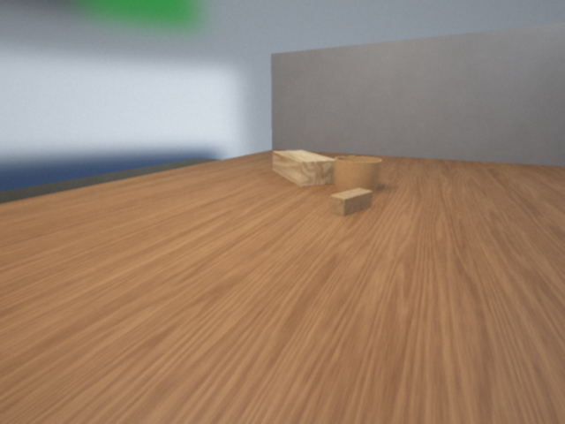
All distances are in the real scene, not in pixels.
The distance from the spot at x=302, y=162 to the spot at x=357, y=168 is 9cm.
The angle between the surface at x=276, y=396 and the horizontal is 0°.
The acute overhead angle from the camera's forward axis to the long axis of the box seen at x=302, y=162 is 19°.
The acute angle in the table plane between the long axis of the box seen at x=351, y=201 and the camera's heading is 49°.
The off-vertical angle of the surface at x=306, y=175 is 0°.
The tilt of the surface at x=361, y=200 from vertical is 0°.
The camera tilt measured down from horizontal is 19°.
